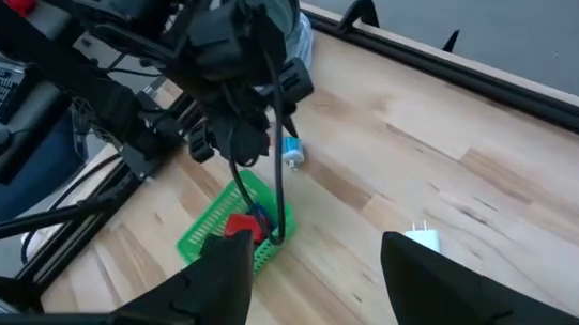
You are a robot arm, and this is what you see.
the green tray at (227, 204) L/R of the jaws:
Left
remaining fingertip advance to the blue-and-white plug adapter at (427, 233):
252 mm
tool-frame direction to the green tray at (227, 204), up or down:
Down
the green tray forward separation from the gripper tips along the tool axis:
373 mm
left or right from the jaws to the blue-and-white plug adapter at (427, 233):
Right
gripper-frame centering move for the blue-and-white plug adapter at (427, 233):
Right by 149 mm, down by 132 mm
